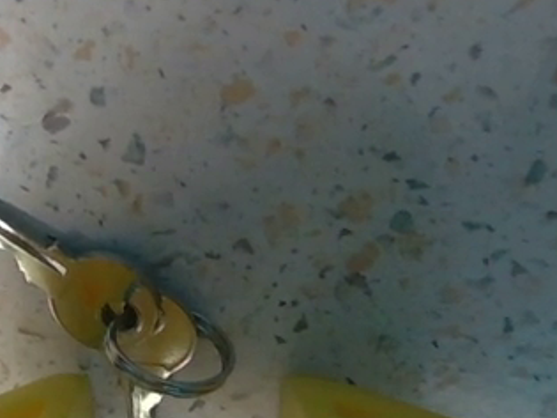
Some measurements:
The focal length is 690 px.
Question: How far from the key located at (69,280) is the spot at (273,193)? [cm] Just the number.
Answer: 2.8

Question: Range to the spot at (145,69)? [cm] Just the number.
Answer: 7.6

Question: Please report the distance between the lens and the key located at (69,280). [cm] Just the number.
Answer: 8.5

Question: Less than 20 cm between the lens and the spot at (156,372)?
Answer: Yes.

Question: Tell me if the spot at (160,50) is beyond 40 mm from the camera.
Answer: Yes.

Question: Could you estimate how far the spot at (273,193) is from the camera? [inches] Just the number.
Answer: 3.3

